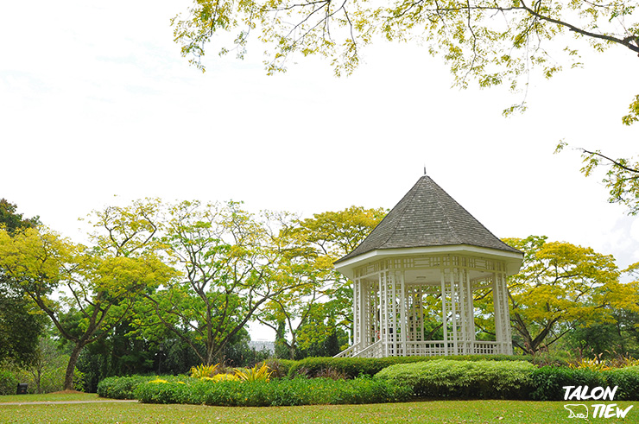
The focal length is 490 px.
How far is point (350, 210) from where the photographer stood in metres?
24.4

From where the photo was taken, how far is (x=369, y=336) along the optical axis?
659 inches

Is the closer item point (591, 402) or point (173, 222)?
point (591, 402)

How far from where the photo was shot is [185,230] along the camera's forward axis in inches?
973

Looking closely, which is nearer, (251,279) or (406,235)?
(406,235)

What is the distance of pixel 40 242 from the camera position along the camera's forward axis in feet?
63.8

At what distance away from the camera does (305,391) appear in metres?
9.91

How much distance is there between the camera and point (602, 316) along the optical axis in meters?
22.8

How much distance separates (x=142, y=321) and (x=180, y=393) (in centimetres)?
1511

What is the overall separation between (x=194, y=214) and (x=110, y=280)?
5682mm

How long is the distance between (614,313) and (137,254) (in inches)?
1099

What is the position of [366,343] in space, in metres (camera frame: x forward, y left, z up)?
(16.23, -1.55, -4.33)

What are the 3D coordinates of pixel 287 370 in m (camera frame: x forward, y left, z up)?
(14.51, 0.95, -4.66)

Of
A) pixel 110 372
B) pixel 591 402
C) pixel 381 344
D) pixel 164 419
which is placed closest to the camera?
pixel 164 419

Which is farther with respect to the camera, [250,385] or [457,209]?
[457,209]

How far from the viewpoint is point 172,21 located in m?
8.08

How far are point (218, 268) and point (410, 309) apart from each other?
9.66 metres

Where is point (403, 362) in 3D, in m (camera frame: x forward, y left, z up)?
(12.94, -2.21, -3.95)

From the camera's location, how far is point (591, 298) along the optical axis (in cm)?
2273

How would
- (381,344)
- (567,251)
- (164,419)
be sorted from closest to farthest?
(164,419)
(381,344)
(567,251)

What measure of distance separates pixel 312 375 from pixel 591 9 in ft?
35.4

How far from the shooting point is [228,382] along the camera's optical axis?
11.0m

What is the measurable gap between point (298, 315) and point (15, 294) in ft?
42.1
